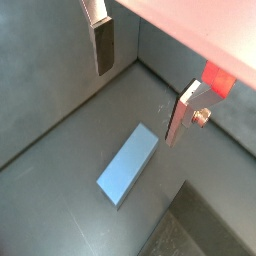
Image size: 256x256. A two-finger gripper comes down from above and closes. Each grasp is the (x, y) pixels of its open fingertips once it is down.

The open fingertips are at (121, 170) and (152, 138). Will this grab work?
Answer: No

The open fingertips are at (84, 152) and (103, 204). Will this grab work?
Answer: No

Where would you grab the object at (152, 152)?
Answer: [[115, 151], [144, 182]]

